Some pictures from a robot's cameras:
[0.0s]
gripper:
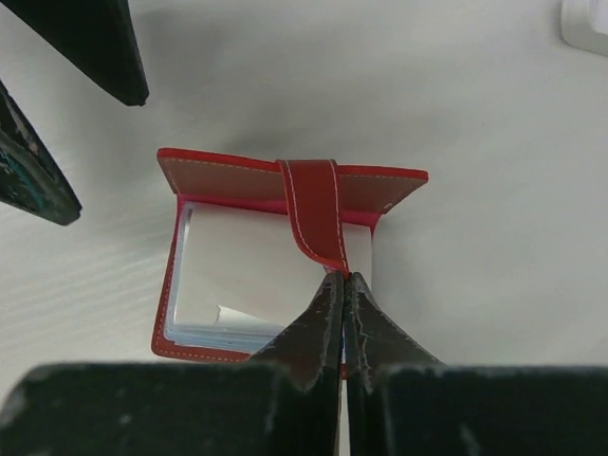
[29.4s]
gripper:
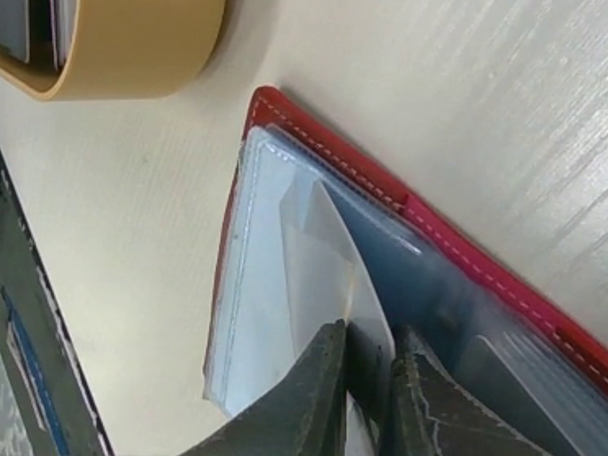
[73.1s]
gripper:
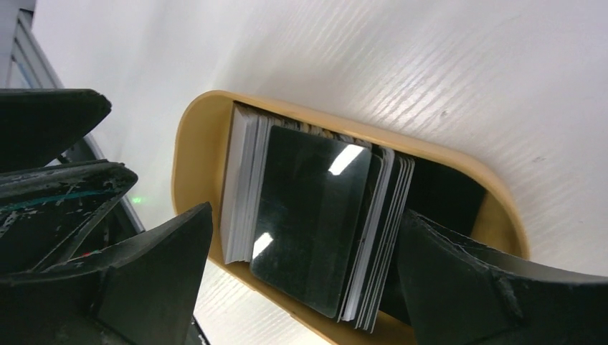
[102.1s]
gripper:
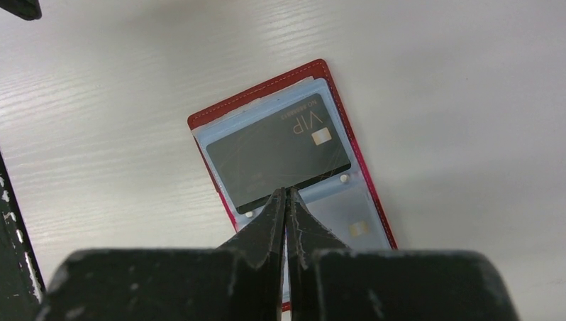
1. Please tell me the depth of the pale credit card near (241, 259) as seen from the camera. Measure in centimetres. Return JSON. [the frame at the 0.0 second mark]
{"result_cm": 21.1}
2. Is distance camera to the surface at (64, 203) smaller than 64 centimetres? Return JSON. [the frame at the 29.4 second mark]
{"result": true}
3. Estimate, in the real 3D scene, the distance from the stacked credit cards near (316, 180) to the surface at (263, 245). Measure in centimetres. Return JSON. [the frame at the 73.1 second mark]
{"result_cm": 5.0}
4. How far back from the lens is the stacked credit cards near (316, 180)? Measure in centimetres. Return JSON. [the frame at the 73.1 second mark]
{"result_cm": 14.4}
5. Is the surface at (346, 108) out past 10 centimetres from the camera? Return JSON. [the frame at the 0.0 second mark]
{"result": true}
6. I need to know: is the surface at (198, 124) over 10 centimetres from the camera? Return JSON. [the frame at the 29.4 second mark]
{"result": true}
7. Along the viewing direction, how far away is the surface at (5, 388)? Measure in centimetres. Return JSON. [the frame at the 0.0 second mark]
{"result_cm": 23.6}
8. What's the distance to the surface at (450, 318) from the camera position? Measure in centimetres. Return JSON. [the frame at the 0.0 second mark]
{"result_cm": 25.0}
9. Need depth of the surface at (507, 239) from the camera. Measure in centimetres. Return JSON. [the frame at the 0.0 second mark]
{"result_cm": 25.5}
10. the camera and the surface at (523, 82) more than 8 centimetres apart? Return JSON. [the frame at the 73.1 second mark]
{"result": true}
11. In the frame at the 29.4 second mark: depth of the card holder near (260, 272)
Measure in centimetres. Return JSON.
{"result_cm": 18.7}
